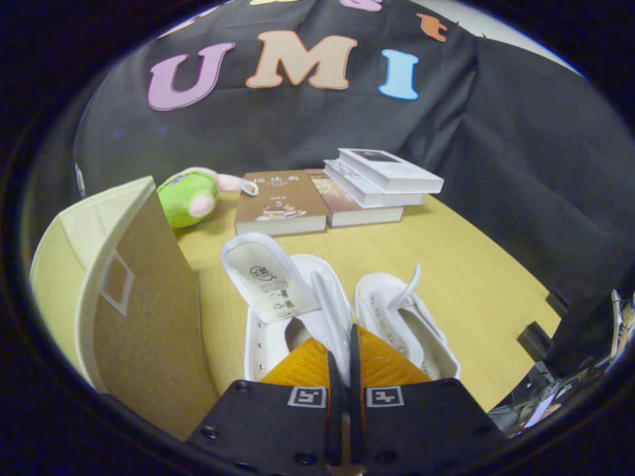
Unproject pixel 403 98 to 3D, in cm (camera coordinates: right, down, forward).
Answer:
(31.8, -65.8, 65.2)

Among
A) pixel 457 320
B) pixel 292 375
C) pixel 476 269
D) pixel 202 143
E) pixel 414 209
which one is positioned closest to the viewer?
pixel 292 375

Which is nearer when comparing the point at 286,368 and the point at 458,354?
the point at 286,368

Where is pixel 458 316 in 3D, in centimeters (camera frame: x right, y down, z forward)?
(20.1, 13.2, 24.8)

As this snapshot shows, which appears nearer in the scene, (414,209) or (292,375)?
(292,375)

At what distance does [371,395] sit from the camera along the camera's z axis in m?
0.057

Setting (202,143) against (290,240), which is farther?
(202,143)

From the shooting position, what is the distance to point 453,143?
811 mm

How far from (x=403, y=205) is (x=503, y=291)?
299 mm

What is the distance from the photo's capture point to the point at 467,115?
0.709 m

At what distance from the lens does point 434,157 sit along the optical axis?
2.714 feet

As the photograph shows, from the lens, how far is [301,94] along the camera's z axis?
58.7 centimetres

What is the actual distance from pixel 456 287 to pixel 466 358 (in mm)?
143

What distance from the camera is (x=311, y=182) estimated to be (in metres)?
0.529

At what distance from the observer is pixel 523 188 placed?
53.8 centimetres

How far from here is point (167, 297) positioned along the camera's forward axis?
159 mm

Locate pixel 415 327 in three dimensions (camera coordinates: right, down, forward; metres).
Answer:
(0.091, 0.098, 0.174)

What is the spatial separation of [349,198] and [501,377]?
1.564 ft

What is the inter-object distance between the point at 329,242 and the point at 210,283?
21.5cm

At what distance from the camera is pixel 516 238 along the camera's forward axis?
602 millimetres

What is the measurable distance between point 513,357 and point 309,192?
0.532 meters

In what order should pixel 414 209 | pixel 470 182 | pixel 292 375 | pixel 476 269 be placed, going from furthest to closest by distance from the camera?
1. pixel 470 182
2. pixel 414 209
3. pixel 476 269
4. pixel 292 375

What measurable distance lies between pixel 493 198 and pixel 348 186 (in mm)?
719
